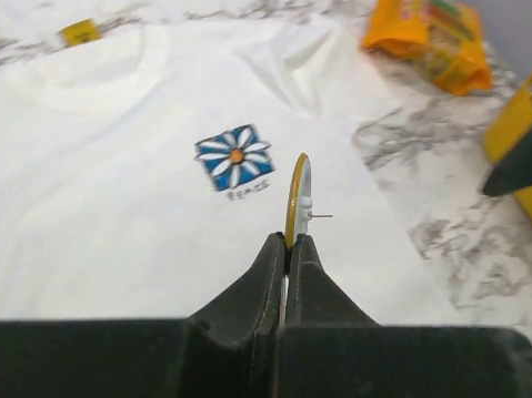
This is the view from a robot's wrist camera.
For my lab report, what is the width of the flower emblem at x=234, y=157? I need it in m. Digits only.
0.082
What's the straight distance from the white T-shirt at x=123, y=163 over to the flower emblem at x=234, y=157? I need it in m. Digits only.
0.121
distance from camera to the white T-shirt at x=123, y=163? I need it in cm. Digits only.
47.0
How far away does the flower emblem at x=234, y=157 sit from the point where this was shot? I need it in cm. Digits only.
51.0
